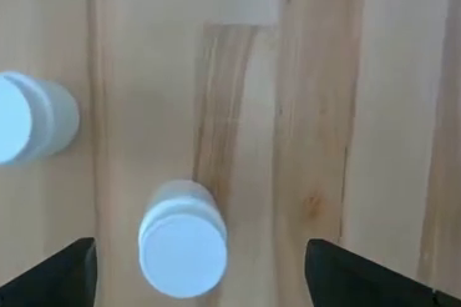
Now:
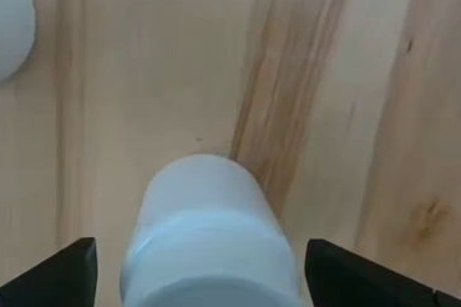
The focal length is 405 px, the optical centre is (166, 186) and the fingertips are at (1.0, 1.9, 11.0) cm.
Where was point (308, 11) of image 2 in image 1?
[224, 99]
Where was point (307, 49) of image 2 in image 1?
[226, 117]
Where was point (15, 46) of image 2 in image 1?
[71, 132]
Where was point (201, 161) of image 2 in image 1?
[177, 183]
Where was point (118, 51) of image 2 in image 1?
[125, 129]
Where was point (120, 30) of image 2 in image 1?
[125, 118]
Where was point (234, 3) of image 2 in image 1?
[184, 99]
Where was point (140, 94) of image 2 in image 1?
[138, 149]
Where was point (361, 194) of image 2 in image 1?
[271, 194]
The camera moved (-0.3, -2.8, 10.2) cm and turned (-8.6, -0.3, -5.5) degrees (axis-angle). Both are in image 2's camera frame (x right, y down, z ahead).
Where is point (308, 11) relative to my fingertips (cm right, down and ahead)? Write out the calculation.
Match in image 1: (224, 99)
Lens distortion: small
Without the rotation = (224, 99) rotated by (8.6, 0.3, 5.5) degrees = (240, 39)
Parallax in x = 240 - 308 = -68 px
Pixels from centre = 240 - 166 = 74 px
Depth = (focal length * move right - pixels from centre * move ahead) / parallax = (405 * (-0.3) - 74 * 10.2) / (-68) = (-121.5 - 754.8) / (-68) = -876.3 / (-68) = 12.9 cm
Right of the camera = (x - centre x) * depth / focal length = (308 - 166) * 12.9 / 405 = 4.5 cm
Down from the camera = (y - centre y) * depth / focal length = (11 - 186) * 12.9 / 405 = -5.6 cm
From the fingertips = (right, down, depth) - fingertips = (4.5, -5.6, 12.9) - (1.0, 1.9, 11.0) = (3.5, -7.5, 1.9) cm
If I closed now, would that point be between the fingertips? no
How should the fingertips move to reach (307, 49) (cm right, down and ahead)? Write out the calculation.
Match in image 1: (226, 117)
Lens distortion: small
Without the rotation = (226, 117) rotated by (8.6, 0.3, 5.5) degrees = (240, 59)
Parallax in x = 240 - 307 = -67 px
Pixels from centre = 240 - 166 = 74 px
Depth = (focal length * move right - pixels from centre * move ahead) / parallax = (405 * (-0.3) - 74 * 10.2) / (-67) = (-121.5 - 754.8) / (-67) = -876.3 / (-67) = 13.1 cm
Right of the camera = (x - centre x) * depth / focal length = (307 - 166) * 13.1 / 405 = 4.6 cm
Down from the camera = (y - centre y) * depth / focal length = (49 - 186) * 13.1 / 405 = -4.4 cm
From the fingertips = (right, down, depth) - fingertips = (4.6, -4.4, 13.1) - (1.0, 1.9, 11.0) = (3.6, -6.3, 2.1) cm
If I closed now, would that point be between the fingertips? no
